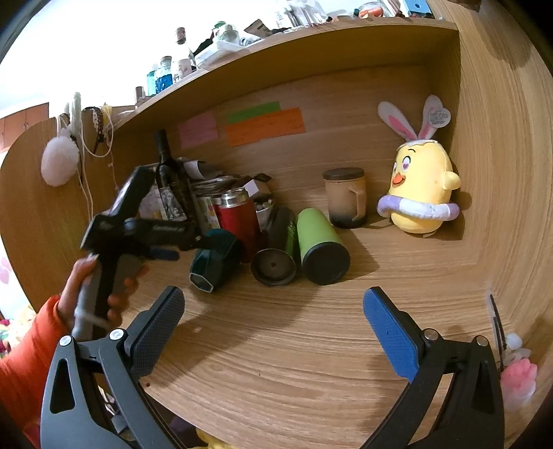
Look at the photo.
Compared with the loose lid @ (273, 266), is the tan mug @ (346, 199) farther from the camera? yes
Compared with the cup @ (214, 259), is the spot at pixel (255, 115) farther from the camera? yes
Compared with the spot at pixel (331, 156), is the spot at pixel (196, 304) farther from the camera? no
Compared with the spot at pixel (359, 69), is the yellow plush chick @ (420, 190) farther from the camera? no
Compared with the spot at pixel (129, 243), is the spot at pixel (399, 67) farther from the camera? yes
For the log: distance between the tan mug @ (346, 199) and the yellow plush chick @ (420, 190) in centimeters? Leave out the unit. 15.3
